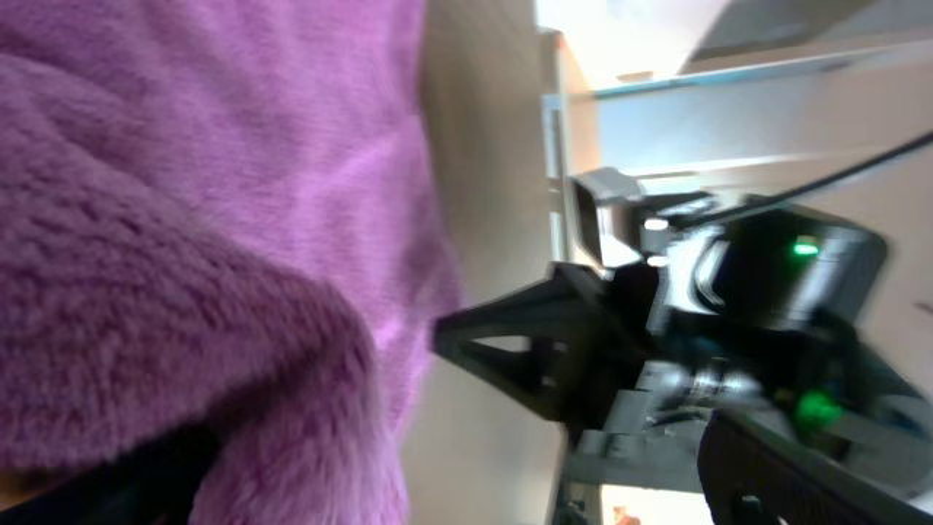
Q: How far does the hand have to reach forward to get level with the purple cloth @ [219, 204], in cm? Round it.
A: That'd be 7cm.
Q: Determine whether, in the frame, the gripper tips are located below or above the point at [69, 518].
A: In the frame, the gripper tips are above the point at [69, 518].
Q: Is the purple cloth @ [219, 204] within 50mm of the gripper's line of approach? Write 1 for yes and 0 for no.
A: 0
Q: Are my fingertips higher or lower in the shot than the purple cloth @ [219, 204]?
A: The fingertips are lower in the shot.
